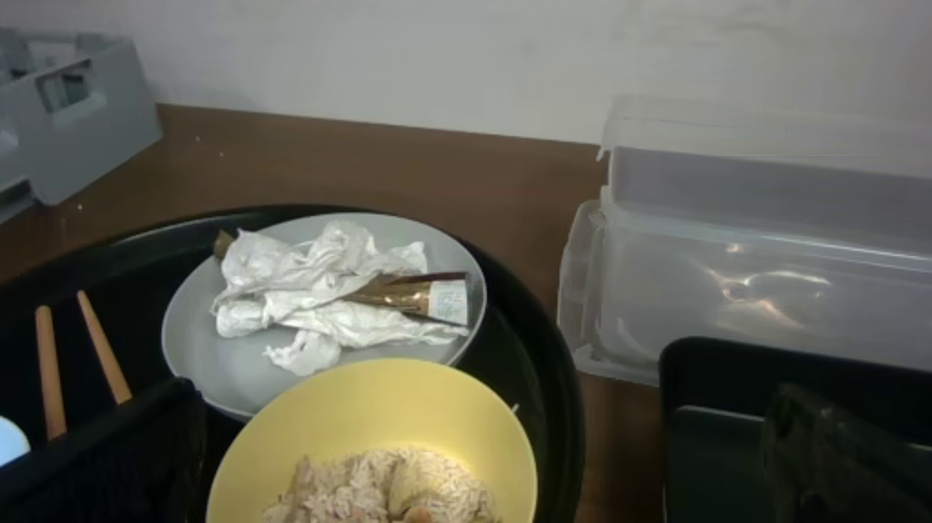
Question: The plate @ (237, 378): left or right of the hand?
Answer: Hmm, left.

Question: Compute the distance along the gripper's forward axis from the finger tips to the chopstick @ (111, 369).
Answer: About 0.183m.

Question: Tell me whether the jaws would still fall short of the plate @ (237, 378) once pushed 0.3m along their axis.
Answer: No

Question: Would a move to the left bring the gripper in line with the chopstick @ (111, 369)?
Answer: Yes

